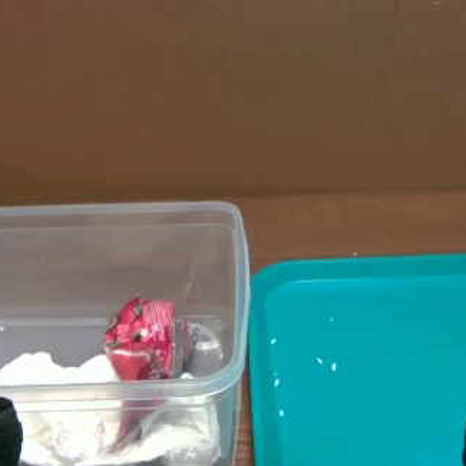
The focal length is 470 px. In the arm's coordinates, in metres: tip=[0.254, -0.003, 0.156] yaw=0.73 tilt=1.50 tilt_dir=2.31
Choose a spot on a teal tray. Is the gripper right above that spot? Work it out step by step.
Teal tray: pixel (397, 341)
Going straight down, the gripper lands: below the image
Offset right in the image: about 0.115 m
Offset up in the image: about 0.214 m
Image right, in the arm's axes = (cos(yaw), sin(yaw)) = (cos(0.73), sin(0.73)) = (0.745, 0.667)
Image up, in the arm's axes = (-sin(yaw), cos(yaw)) = (-0.667, 0.745)
Move = offset right * image right + offset up * image up = 0.115 * (0.745, 0.667) + 0.214 * (-0.667, 0.745) = (-0.057, 0.236) m
Goal = tip + move = (0.254, -0.003) + (-0.057, 0.236) = (0.197, 0.233) m
Distance to move = sqrt((-0.057)^2 + 0.236^2) = 0.243 m
Lined up (within 0.02 m)? 0.243 >= 0.02, so no
